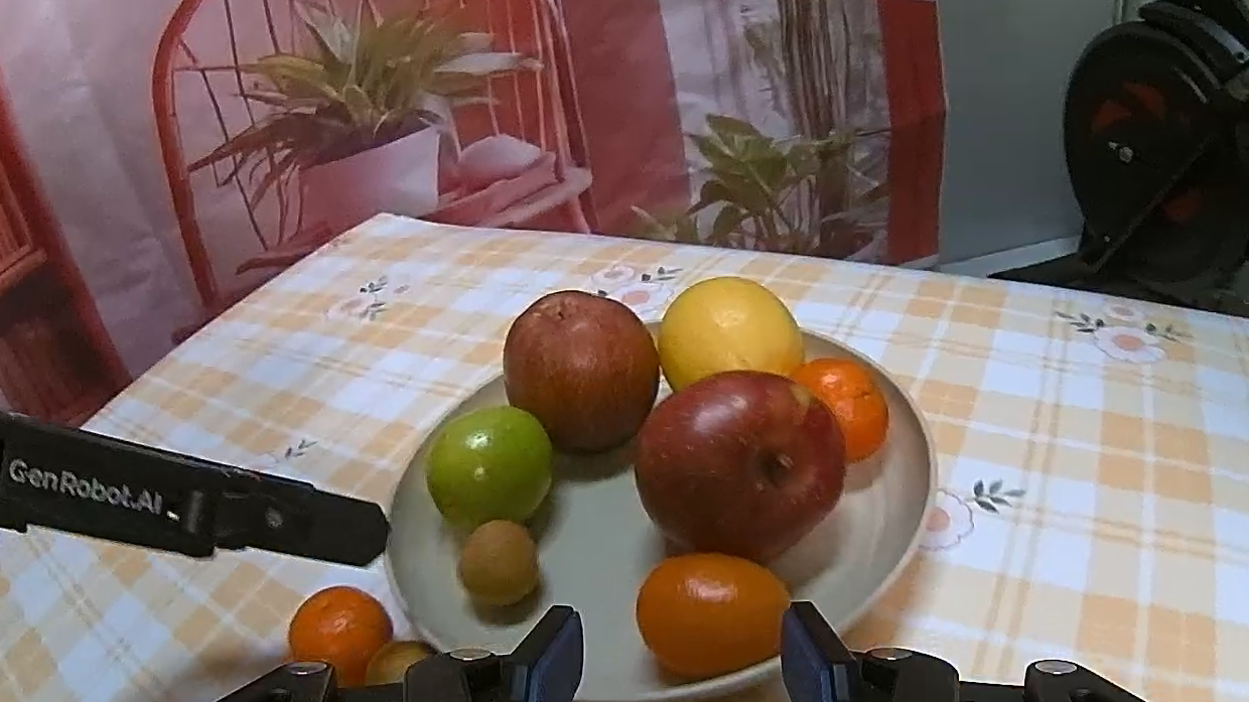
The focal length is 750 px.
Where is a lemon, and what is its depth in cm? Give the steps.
Position in the image: (729, 330)
Edges: (655, 340), (794, 320)
Size in the image = √((794 − 655)² + (340 − 320)²) = 140 px
Actual size ≈ 5.4 cm
Depth = focal length × actual size / size in the image = 750 × 5.4 / 140 = 28.9 cm
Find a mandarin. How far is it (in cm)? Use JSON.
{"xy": [339, 633], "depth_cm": 21.9}
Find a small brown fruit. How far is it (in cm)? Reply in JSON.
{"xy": [501, 562], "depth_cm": 23.5}
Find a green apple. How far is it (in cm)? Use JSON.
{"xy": [491, 471], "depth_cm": 25.3}
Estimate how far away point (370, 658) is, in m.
0.22
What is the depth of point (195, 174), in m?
0.56
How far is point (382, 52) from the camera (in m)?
0.59
